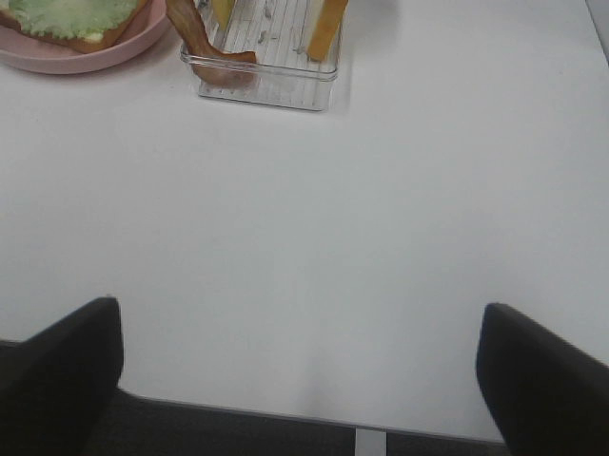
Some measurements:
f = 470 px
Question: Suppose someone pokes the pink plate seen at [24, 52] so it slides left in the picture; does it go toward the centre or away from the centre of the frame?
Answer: Away from the centre.

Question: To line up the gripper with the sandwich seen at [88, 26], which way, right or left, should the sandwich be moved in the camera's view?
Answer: Right.

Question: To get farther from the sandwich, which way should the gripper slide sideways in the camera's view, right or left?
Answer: Right.

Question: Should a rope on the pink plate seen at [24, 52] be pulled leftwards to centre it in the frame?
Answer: No.

